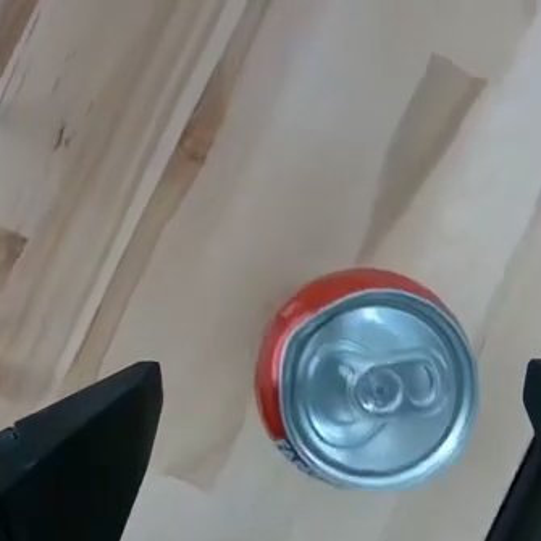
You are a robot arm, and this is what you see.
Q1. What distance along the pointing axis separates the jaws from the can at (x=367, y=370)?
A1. Something like 2.7 cm.

